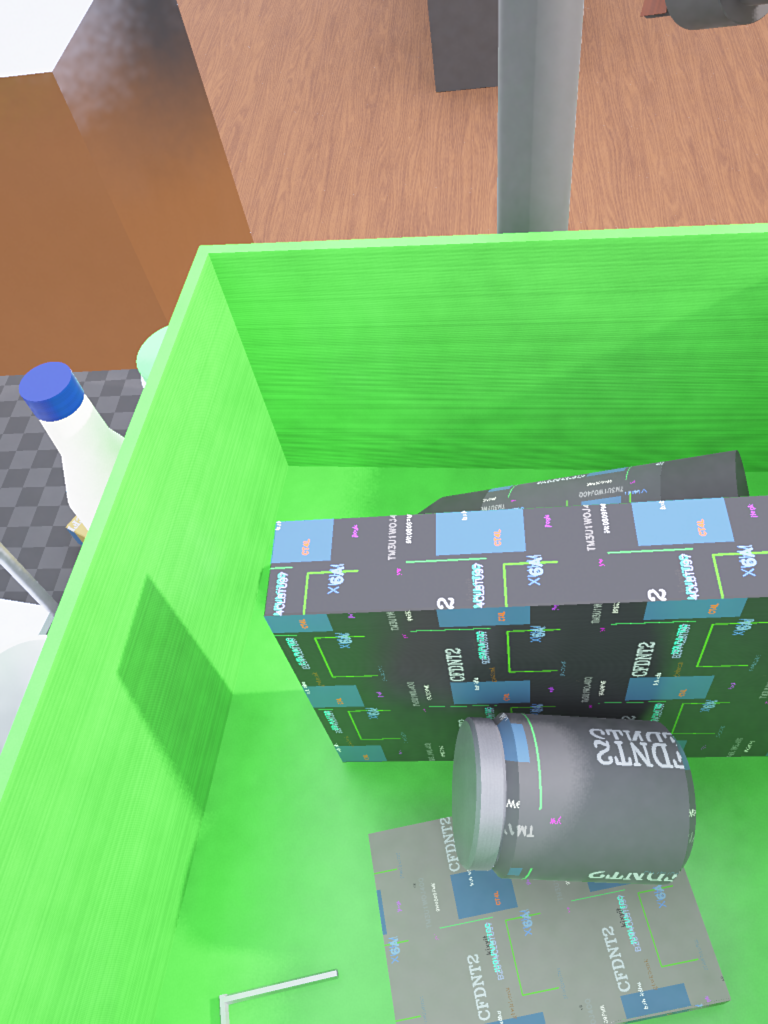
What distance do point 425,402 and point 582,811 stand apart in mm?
316

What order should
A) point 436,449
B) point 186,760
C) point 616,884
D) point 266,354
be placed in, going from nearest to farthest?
point 616,884, point 186,760, point 266,354, point 436,449

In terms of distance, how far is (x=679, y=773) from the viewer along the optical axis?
0.416 metres

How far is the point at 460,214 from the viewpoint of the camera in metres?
2.309

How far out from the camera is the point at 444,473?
675 millimetres

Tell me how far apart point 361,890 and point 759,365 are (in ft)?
1.365

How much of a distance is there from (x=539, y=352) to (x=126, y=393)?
16.28 inches

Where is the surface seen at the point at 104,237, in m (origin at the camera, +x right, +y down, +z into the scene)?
(-0.455, -0.447, 1.364)

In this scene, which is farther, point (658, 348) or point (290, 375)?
point (290, 375)

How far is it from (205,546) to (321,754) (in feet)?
0.517

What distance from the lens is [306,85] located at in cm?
283.8

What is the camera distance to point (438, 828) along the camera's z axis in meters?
0.496

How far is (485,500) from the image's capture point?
533 mm

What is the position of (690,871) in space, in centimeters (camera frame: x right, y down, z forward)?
(17.7, 20.7, 48.3)

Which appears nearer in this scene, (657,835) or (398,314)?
(657,835)

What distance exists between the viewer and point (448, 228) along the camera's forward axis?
2281 millimetres

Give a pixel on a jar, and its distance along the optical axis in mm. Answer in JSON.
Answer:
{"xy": [572, 799], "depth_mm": 406}

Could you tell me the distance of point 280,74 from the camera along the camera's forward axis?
2.908 meters
